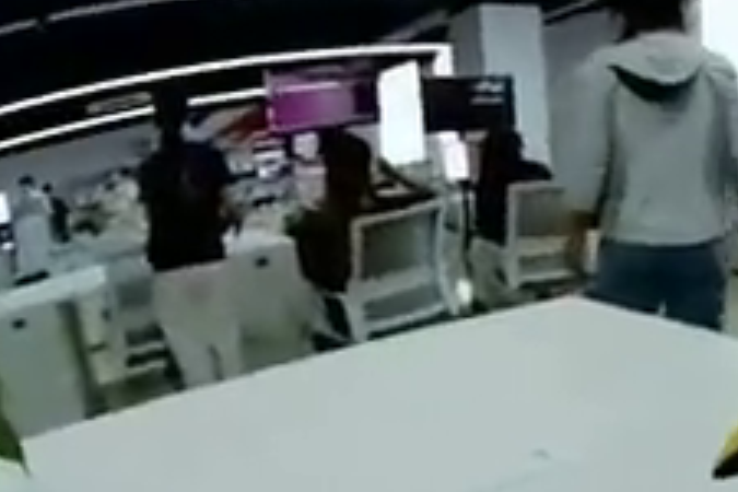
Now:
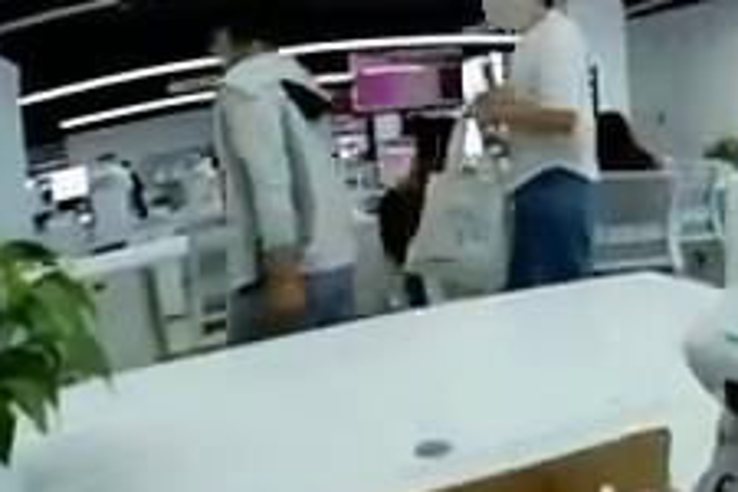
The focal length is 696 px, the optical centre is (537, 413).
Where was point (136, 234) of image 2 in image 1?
[57, 263]
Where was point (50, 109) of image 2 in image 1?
out of view
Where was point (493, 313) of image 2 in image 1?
[414, 352]
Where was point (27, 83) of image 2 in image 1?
out of view
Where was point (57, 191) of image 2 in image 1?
out of view
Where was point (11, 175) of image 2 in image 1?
out of view
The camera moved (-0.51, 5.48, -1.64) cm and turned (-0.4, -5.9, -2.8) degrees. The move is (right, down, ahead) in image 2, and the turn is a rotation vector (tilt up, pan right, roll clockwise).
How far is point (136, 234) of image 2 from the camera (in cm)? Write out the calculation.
In image 1: (57, 263)
Lens distortion: too large to triangulate
Depth by eye ≈ 456.4 cm
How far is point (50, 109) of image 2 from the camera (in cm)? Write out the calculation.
In image 1: out of view, so can't triangulate
Depth by eye ≈ 478.9 cm
